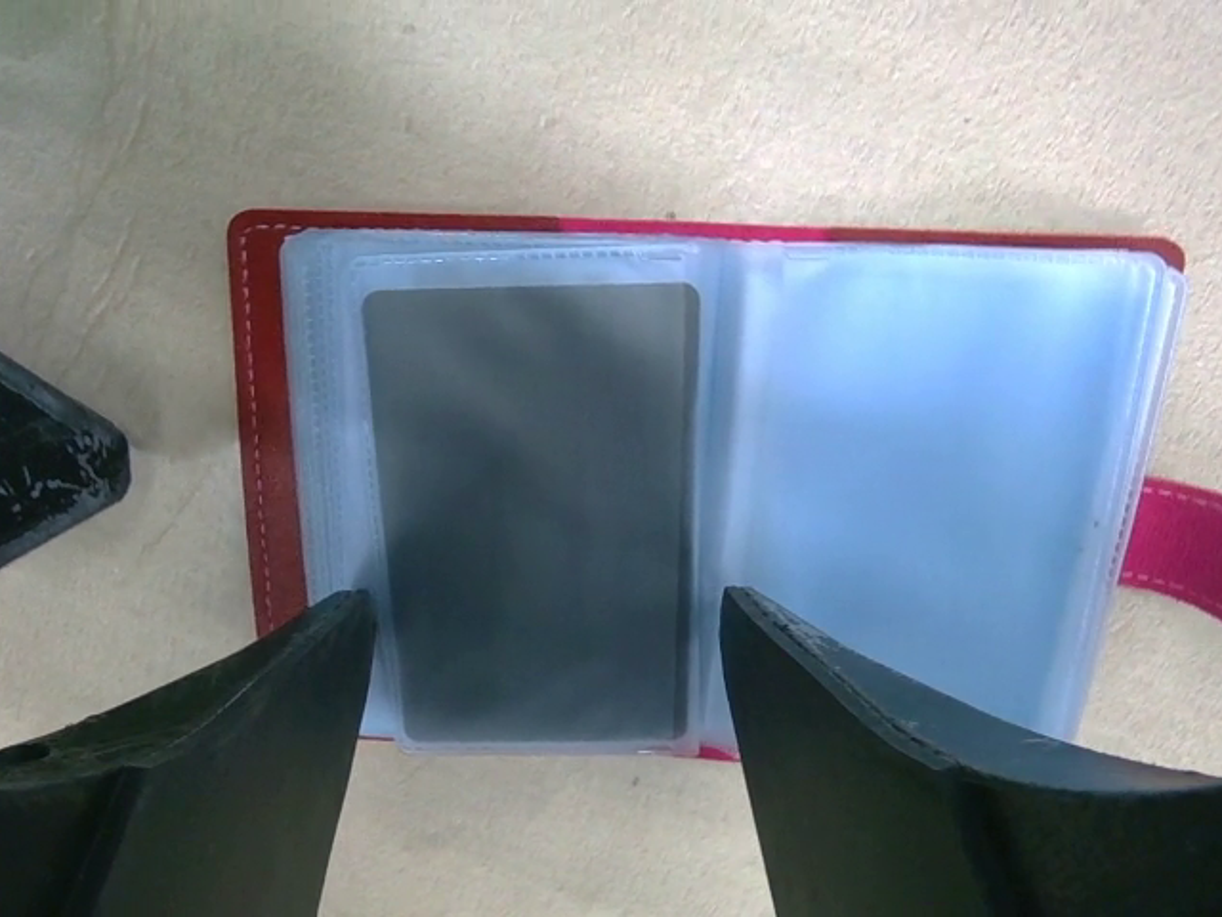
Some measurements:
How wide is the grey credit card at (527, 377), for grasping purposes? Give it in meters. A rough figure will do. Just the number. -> 0.05
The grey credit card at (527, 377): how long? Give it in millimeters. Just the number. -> 83
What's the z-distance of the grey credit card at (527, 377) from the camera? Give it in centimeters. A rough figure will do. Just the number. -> 14
